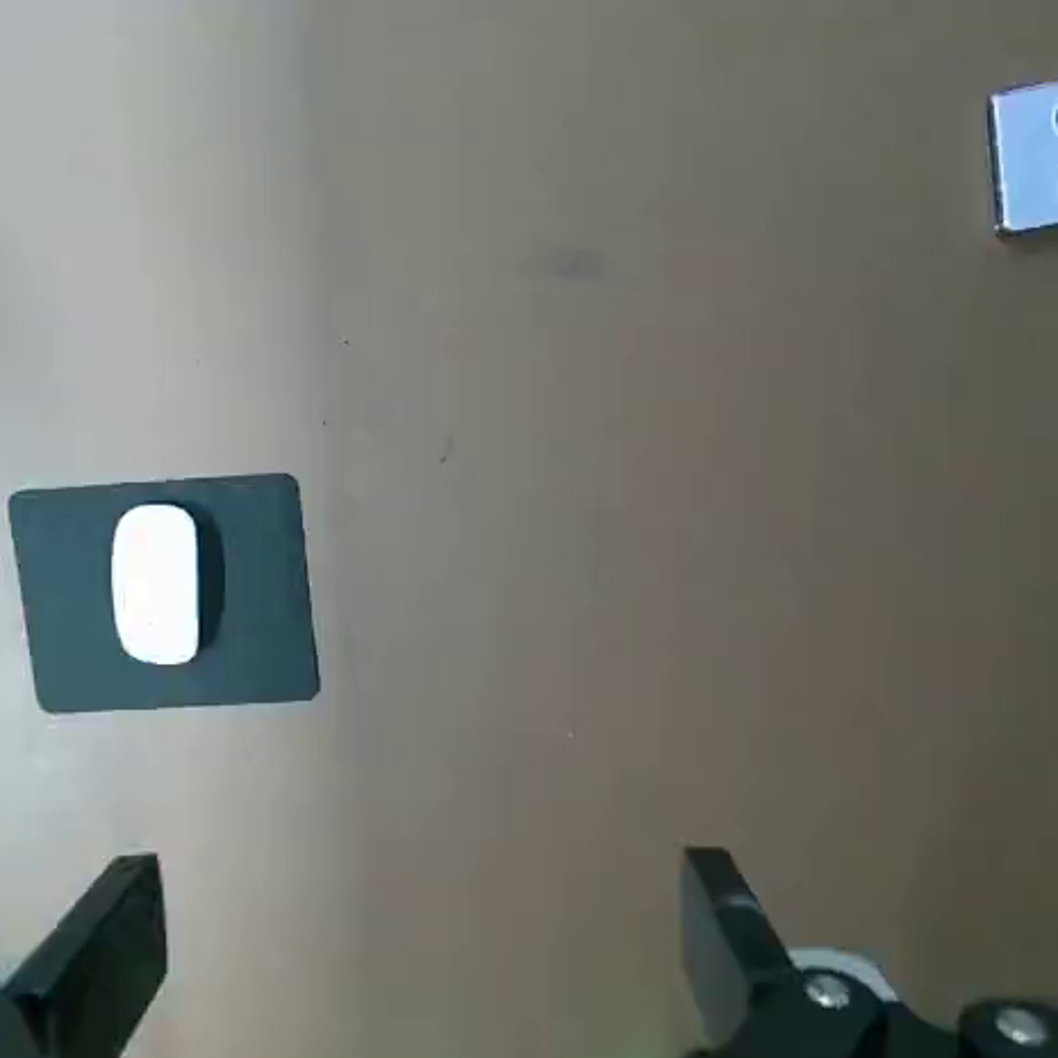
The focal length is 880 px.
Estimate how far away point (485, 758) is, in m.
0.64
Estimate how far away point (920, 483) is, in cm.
59.6
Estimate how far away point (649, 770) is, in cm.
63.5
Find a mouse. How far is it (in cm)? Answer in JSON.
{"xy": [158, 585], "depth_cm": 60.8}
